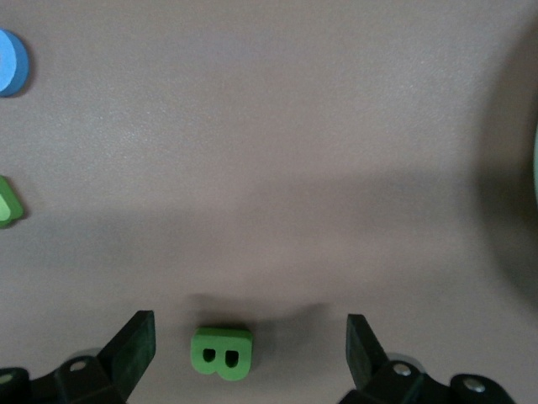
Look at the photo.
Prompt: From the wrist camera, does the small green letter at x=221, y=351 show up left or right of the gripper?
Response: Confirmed: left.

